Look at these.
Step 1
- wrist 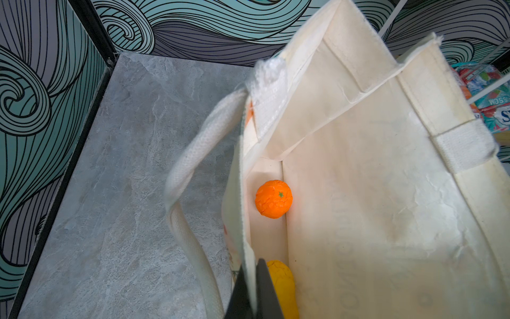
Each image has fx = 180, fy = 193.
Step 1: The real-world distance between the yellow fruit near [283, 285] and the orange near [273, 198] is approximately 0.125 metres.
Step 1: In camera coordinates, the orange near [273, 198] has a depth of 0.322 metres.
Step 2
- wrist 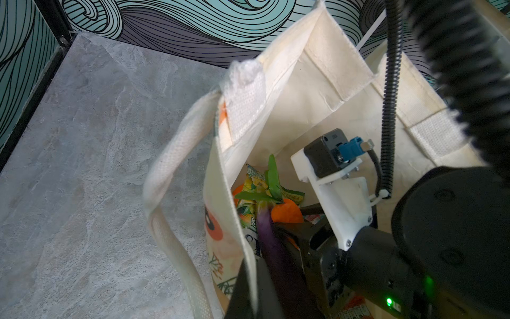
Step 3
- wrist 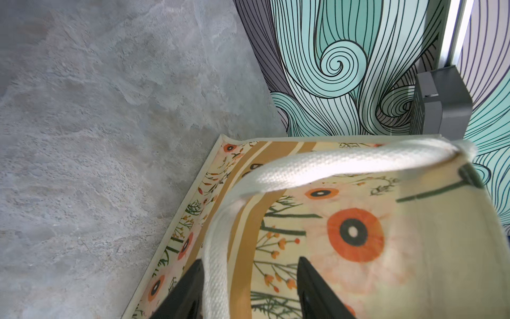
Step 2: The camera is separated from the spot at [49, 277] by 0.245 metres.
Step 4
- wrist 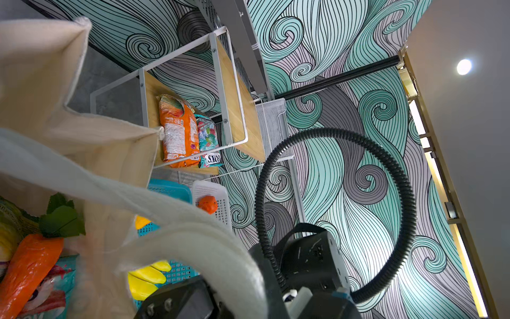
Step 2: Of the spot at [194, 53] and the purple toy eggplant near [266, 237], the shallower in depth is the purple toy eggplant near [266, 237].
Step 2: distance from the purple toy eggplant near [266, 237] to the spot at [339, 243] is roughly 0.111 metres
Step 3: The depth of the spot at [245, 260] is 0.134 metres.
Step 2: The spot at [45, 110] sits 0.328 metres from the camera.
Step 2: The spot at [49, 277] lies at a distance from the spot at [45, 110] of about 0.272 metres.
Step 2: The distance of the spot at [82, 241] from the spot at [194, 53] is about 0.474 metres.
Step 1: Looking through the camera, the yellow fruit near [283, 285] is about 0.280 metres away.
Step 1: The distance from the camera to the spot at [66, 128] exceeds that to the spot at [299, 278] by 0.079 metres.
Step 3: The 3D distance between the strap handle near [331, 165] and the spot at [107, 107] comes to 0.246 metres.
